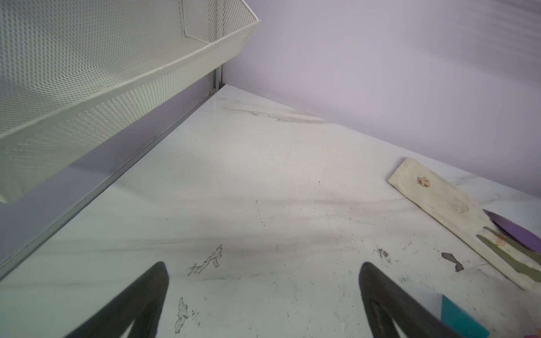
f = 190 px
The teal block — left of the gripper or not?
No
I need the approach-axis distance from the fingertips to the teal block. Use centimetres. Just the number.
6.1
